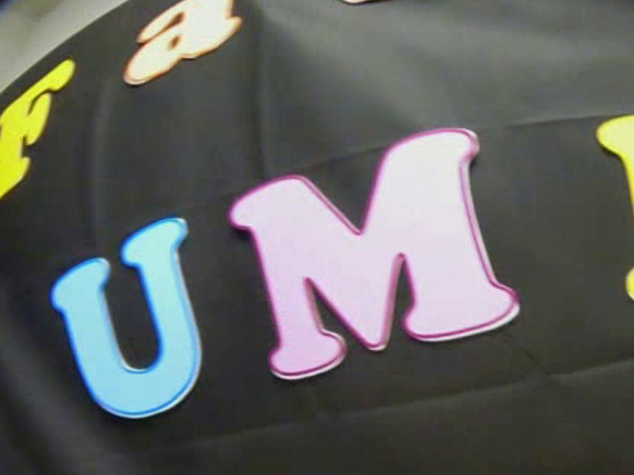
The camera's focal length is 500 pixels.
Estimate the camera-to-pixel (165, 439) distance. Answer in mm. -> roughly 740 millimetres
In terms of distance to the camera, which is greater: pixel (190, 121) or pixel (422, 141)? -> pixel (190, 121)
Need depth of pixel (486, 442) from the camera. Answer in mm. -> roughly 573 millimetres
